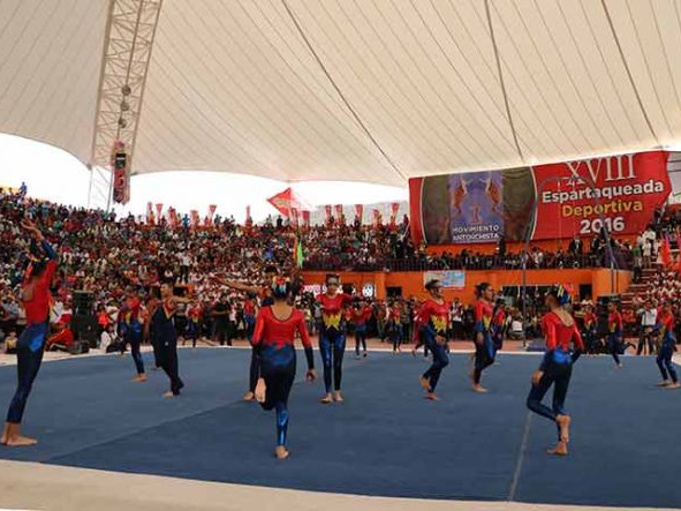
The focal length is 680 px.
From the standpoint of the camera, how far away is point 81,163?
4105cm

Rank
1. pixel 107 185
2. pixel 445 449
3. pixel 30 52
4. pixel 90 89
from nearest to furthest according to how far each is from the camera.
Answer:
pixel 445 449 < pixel 30 52 < pixel 90 89 < pixel 107 185

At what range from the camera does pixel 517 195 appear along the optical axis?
1387 inches

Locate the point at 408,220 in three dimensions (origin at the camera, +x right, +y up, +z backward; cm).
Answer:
(391, 199, -3922)

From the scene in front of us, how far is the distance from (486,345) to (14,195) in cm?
2955

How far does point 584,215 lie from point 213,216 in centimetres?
2537

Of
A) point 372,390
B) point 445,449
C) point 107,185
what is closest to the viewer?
point 445,449

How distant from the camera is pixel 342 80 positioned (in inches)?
1249

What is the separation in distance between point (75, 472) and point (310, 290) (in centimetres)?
2854

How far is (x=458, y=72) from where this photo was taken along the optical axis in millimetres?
29832

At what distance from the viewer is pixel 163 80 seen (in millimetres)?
35055

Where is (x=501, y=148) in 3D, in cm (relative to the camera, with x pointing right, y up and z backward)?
(828, 550, -3498)

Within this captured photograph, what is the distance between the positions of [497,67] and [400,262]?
10.5 metres

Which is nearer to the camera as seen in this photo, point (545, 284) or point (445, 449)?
point (445, 449)

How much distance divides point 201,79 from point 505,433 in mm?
29964

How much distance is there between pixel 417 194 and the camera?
3782 centimetres

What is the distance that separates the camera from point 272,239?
39.1 meters

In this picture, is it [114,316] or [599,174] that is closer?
[114,316]

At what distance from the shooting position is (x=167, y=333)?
11388 millimetres

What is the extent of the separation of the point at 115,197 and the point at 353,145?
14.0 meters

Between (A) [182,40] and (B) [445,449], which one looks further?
(A) [182,40]

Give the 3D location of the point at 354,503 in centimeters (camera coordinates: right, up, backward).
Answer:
(10, -176, -484)

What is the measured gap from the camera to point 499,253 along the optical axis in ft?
108
